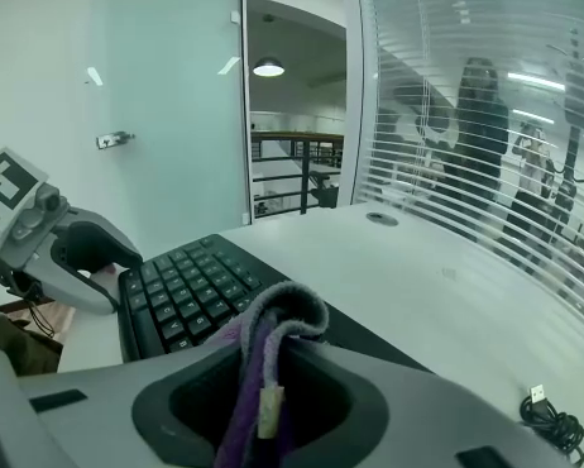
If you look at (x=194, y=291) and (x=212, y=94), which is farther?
(x=212, y=94)

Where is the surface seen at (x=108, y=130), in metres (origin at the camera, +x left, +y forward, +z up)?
(0.990, 0.701, 0.602)

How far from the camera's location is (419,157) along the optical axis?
39.2cm

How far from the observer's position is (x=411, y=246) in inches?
11.70

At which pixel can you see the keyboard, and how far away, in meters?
(187,289), 0.152 meters

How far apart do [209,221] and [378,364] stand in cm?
136.4

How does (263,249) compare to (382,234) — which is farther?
(382,234)

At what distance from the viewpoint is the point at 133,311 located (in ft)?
0.400

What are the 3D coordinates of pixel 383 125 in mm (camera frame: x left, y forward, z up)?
(-243, 449, 278)

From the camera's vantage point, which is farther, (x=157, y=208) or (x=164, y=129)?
(x=157, y=208)

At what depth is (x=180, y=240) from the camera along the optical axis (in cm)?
118.6

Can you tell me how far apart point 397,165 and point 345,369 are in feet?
1.647

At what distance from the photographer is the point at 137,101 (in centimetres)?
73.9

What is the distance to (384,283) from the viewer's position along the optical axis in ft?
0.698

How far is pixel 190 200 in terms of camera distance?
113.4 centimetres

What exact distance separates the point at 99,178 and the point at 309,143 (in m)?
1.692

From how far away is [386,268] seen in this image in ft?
0.785

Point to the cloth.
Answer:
(262, 394)

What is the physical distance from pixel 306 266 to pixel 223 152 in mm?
1171
